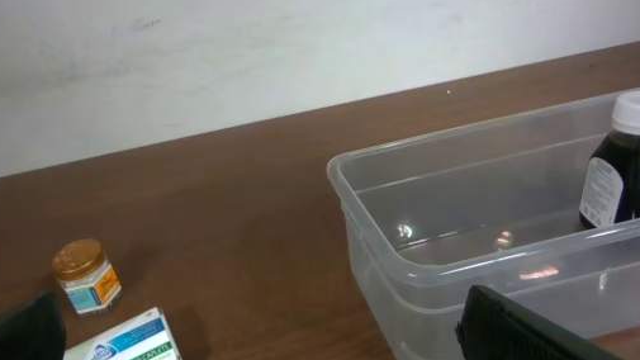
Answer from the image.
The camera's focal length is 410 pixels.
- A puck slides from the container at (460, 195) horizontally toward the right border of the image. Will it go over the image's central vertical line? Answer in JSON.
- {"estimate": "no"}
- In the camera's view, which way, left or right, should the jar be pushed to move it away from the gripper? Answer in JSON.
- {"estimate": "left"}
